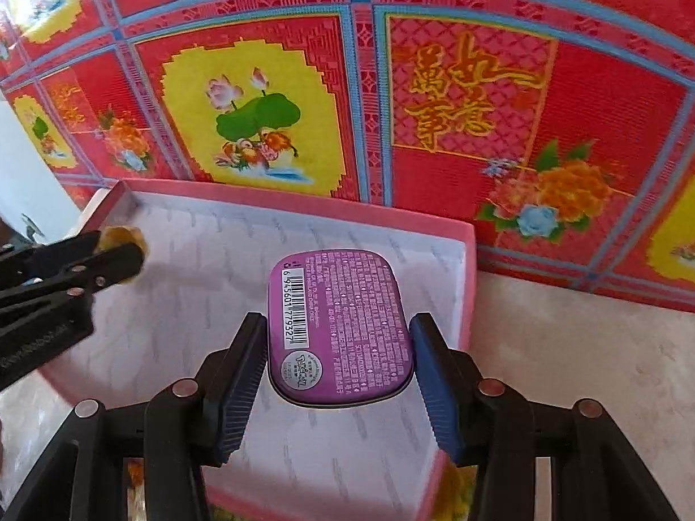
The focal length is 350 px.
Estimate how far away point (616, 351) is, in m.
0.154
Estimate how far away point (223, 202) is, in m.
0.239
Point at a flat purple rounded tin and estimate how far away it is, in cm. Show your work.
Position in the image: (341, 322)
Edges: (268, 331), (406, 326)
Size in the image = sqrt((406 - 268)**2 + (331 - 326)**2) = 138 px
True size ~ 4.5 cm
Depth = focal length * true size / size in the image = 350 * 4.5 / 138 = 11.4 cm
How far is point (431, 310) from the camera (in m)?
0.188
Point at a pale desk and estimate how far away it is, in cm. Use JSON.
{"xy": [624, 373], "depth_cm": 14.4}
